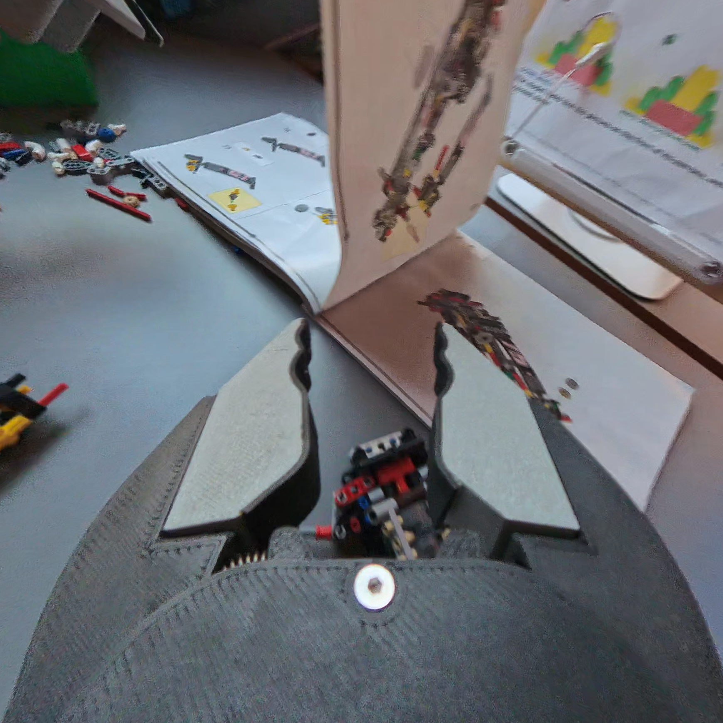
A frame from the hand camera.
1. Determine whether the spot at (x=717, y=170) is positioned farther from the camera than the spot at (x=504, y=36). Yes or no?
yes
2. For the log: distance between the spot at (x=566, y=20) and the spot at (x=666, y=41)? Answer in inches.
3.1 inches
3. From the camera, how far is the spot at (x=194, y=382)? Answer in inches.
9.0 inches
